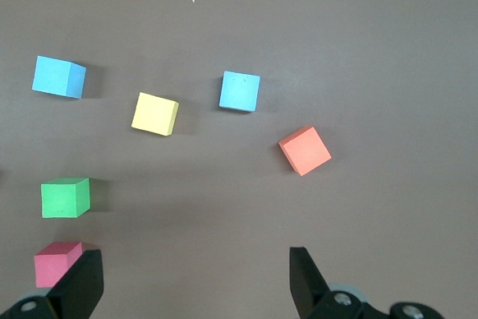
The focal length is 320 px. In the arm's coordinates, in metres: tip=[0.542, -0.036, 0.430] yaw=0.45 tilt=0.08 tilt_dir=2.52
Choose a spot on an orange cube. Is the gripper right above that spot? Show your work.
Orange cube: at (305, 150)
Where the gripper would land: (218, 158)
Error right in the image ~ 0.148 m
Error up in the image ~ 0.019 m
Image right, in the arm's axes = (cos(yaw), sin(yaw)) = (cos(0.45), sin(0.45)) = (0.900, 0.435)
Image up, in the arm's axes = (-sin(yaw), cos(yaw)) = (-0.435, 0.900)
Move = error right * image right + error up * image up = 0.148 * (0.900, 0.435) + 0.019 * (-0.435, 0.900) = (0.125, 0.081) m
Goal = tip + move = (0.542, -0.036) + (0.125, 0.081) = (0.667, 0.045) m
Distance to move = sqrt(0.125**2 + 0.081**2) = 0.149 m
Lined up (within 0.02 m)? 0.149 >= 0.02, so no
